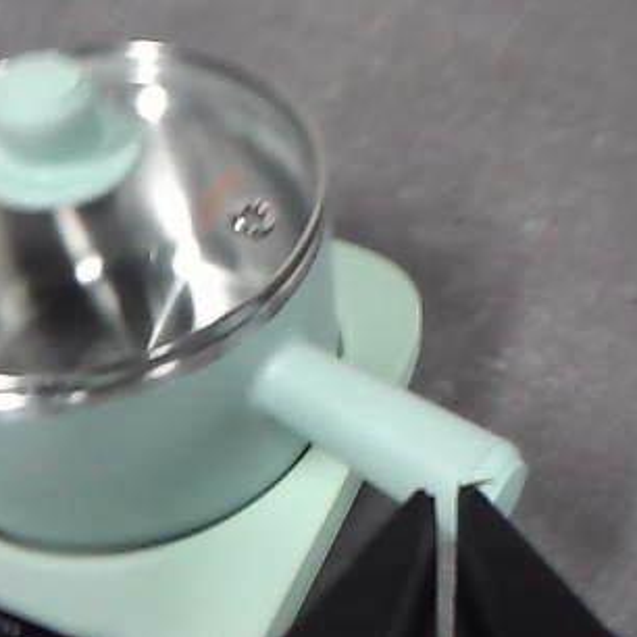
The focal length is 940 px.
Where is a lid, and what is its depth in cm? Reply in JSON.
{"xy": [65, 230], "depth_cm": 27.7}
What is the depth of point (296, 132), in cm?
31.6
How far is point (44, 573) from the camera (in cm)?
30.6
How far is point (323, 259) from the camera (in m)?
0.303
